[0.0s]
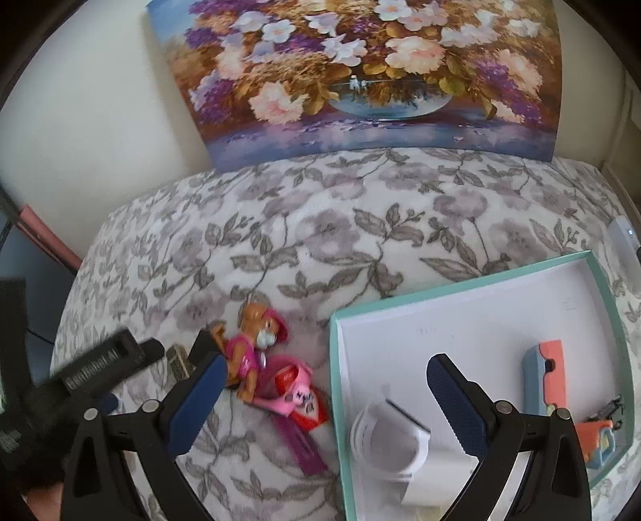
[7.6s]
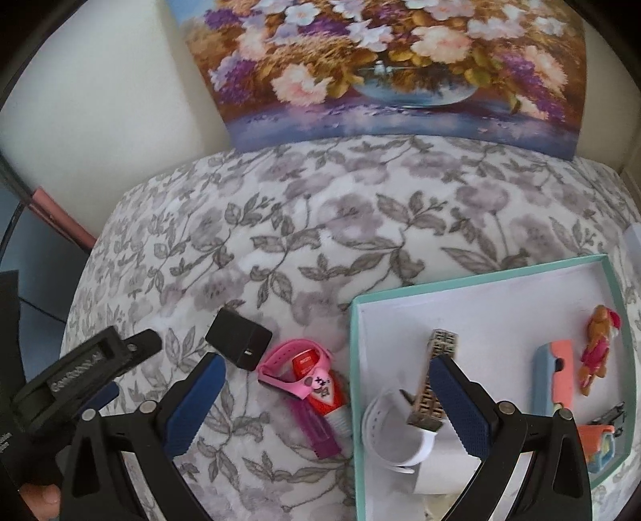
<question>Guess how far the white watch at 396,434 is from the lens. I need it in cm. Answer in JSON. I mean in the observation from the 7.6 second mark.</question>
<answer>{"result_cm": 16.0}</answer>
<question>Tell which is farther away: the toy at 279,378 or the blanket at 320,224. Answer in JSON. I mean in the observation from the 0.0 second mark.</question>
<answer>{"result": "blanket"}</answer>
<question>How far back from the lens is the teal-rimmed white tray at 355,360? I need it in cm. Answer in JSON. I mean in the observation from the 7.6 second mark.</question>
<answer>{"result_cm": 16.9}</answer>
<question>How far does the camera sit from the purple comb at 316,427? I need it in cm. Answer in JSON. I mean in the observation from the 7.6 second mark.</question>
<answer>{"result_cm": 17.3}</answer>
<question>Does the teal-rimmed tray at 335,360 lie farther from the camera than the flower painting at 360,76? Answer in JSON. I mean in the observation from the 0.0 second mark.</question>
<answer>{"result": false}</answer>
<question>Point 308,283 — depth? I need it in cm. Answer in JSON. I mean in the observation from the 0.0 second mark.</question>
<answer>{"result_cm": 24.0}</answer>
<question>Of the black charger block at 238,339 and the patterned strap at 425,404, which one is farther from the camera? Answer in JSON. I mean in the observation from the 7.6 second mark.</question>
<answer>{"result": "black charger block"}</answer>
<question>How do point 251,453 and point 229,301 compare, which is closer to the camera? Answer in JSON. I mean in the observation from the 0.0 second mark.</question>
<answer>{"result": "point 251,453"}</answer>
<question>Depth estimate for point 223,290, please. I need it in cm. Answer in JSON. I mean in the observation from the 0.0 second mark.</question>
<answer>{"result_cm": 26.1}</answer>
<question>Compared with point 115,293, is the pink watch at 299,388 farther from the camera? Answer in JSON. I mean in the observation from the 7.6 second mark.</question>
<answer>{"result": false}</answer>
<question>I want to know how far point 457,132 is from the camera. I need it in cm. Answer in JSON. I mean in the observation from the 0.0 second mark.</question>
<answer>{"result_cm": 27.1}</answer>
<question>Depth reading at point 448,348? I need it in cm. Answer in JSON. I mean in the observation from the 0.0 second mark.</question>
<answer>{"result_cm": 17.8}</answer>
